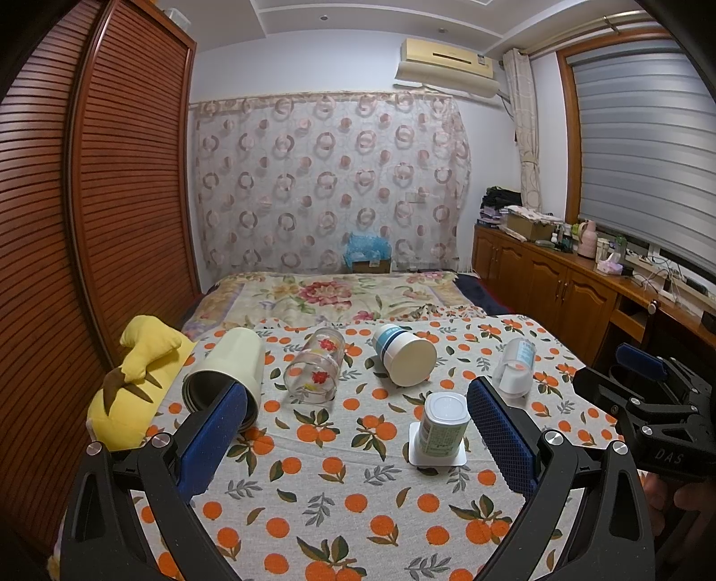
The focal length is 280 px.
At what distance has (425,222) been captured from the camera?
2177 millimetres

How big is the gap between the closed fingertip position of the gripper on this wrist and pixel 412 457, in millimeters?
184

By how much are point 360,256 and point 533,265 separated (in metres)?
1.28

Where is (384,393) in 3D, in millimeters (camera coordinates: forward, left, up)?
(346, -34, -116)

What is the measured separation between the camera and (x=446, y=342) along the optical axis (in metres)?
0.45

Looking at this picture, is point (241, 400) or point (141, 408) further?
point (141, 408)

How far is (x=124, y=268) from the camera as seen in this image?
2.219 feet

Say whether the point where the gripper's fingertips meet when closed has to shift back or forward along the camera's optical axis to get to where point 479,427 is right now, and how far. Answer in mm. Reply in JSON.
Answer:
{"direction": "back", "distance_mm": 34}

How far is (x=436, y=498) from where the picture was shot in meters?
0.20

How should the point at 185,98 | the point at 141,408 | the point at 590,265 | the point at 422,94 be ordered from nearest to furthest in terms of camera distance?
the point at 141,408, the point at 185,98, the point at 590,265, the point at 422,94

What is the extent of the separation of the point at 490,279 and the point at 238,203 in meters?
2.15

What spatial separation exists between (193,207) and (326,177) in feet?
3.77

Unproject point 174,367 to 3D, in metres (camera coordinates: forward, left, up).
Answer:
(0.552, 0.449, -0.156)

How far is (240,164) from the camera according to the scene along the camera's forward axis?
1.85 m

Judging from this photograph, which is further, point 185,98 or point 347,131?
point 347,131

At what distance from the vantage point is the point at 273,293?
51.45 inches

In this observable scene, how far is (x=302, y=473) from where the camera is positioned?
23.3 centimetres

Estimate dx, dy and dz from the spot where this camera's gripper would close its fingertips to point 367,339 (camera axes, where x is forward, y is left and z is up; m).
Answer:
(0.336, -0.017, -0.026)

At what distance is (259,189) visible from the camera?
1954 millimetres

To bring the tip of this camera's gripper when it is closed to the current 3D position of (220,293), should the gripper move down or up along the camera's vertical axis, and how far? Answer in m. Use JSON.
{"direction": "up", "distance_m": 0.085}

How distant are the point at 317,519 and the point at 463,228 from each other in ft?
7.99

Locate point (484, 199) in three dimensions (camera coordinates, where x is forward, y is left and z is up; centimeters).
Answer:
(212.6, -111.6, 92.6)

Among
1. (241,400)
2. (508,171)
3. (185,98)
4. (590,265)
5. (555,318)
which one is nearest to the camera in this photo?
(241,400)

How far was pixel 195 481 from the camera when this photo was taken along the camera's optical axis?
6.0cm

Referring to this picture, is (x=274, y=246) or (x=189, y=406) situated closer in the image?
(x=189, y=406)

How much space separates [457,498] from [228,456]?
0.24 m

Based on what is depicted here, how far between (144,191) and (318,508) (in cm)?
113.4
